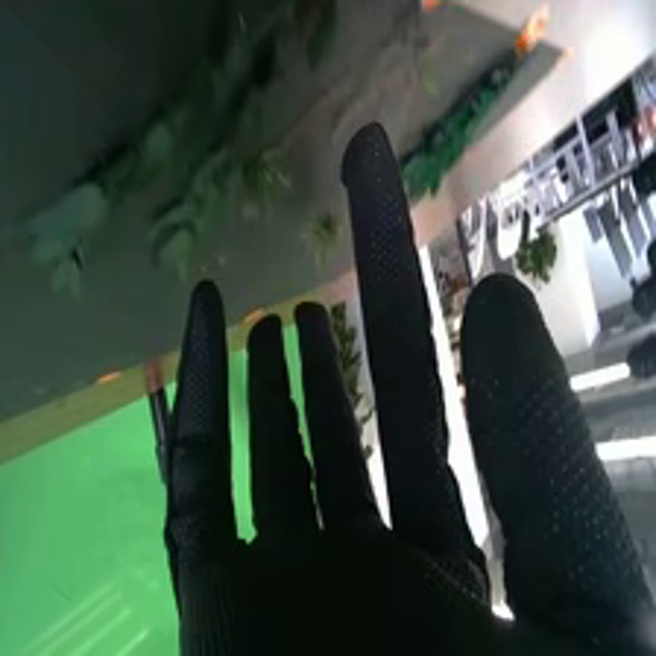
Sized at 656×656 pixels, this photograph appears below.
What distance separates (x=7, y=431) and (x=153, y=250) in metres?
0.23

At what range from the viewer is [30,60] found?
87 mm

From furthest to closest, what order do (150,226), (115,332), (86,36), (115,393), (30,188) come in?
(115,393), (115,332), (150,226), (30,188), (86,36)

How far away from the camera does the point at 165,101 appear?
0.379 feet

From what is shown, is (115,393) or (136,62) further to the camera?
(115,393)

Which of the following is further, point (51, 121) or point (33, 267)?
point (33, 267)

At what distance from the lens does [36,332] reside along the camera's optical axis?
0.19 m

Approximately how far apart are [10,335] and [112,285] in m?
0.05

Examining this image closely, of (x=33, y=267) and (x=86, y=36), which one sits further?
(x=33, y=267)

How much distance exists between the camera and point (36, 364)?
8.70 inches

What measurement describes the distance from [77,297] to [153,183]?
81mm

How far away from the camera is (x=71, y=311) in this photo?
193mm

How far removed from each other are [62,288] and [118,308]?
48 millimetres

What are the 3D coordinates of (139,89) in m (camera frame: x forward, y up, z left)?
(0.107, 0.043, 0.063)

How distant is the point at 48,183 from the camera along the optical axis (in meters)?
0.12

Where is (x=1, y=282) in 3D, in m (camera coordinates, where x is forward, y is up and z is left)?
(0.145, 0.011, 0.146)

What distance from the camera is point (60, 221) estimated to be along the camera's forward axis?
13.4cm

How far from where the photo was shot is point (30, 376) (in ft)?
0.76

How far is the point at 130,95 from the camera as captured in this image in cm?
10.7

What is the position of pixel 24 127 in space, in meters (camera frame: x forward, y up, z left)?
(0.100, 0.034, 0.093)

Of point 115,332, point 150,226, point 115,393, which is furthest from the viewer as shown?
point 115,393

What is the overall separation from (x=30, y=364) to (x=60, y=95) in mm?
176
